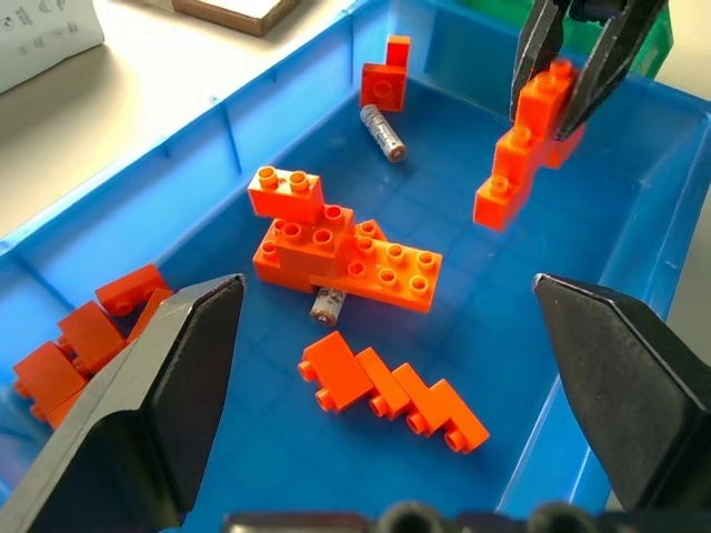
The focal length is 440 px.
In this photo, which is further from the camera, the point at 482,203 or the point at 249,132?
the point at 249,132

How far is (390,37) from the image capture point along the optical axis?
273mm

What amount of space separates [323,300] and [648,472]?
0.495ft

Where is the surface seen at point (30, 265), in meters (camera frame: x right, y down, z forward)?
(-0.124, -0.001, 0.167)

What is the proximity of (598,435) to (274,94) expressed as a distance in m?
0.220

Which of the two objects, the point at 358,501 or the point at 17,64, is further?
the point at 17,64

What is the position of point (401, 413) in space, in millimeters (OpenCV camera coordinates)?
(20, 62, 188)

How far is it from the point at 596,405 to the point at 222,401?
0.070 meters

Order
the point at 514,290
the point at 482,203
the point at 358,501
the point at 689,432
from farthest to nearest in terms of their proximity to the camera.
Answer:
the point at 514,290 > the point at 482,203 > the point at 358,501 > the point at 689,432

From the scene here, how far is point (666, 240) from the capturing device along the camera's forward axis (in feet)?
0.591

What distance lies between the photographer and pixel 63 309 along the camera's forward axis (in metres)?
0.187

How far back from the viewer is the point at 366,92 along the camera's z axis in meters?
0.286

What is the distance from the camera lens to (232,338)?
0.092m

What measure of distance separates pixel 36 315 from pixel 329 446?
0.130m

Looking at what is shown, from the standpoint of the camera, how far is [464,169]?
0.881 feet

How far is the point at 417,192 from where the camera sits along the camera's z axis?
0.257m

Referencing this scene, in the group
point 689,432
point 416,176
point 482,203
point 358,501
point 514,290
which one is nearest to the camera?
point 689,432

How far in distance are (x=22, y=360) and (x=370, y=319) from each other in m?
0.147

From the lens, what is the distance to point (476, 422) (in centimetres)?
17.4

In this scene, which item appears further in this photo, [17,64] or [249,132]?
[17,64]

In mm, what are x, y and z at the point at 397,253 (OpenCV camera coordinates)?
(20, -7, 207)

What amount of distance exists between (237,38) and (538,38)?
235 mm

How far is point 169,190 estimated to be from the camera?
208 mm
